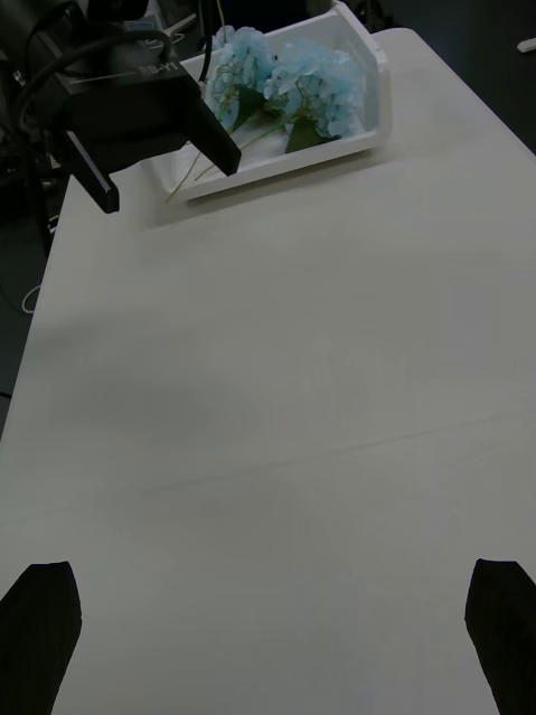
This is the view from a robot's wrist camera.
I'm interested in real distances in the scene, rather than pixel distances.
The estimated distance from the point at x=132, y=20 to the point at x=191, y=123 is 7 cm.
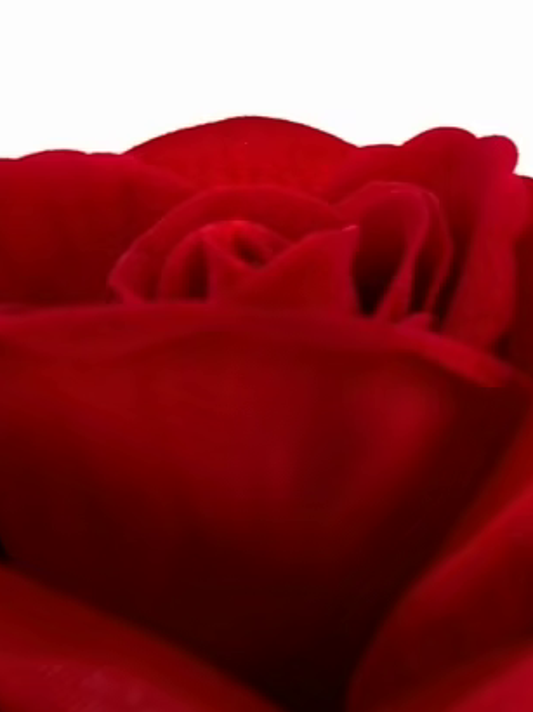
The estimated distance from the point at x=488, y=40 to the point at x=183, y=26 is 7 cm.
